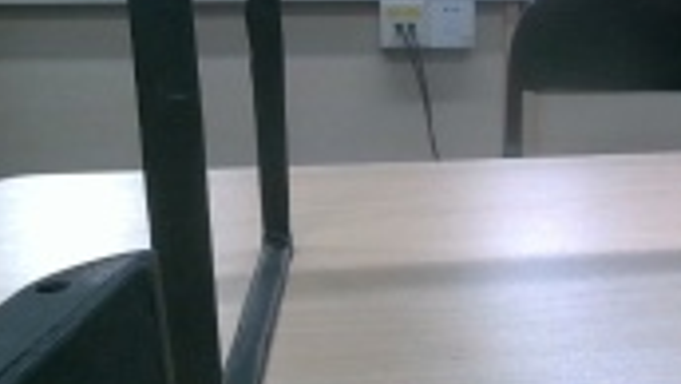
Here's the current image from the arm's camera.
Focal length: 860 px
Question: Could you estimate how far point (x=374, y=77) is from the camera, in cm? Tell me briefly.
Answer: The depth of point (x=374, y=77) is 158.4 cm.

Question: Of the two, point (x=397, y=211) and point (x=207, y=362), which is closest to the camera? Tell me briefly.
Answer: Comparing how far point (x=397, y=211) and point (x=207, y=362) are from the camera, the nearer is point (x=207, y=362).

Question: Nearer to camera: point (x=267, y=275), or point (x=211, y=180)? Tell me briefly.
Answer: In the comparison between point (x=267, y=275) and point (x=211, y=180), the closer to the camera is point (x=267, y=275).

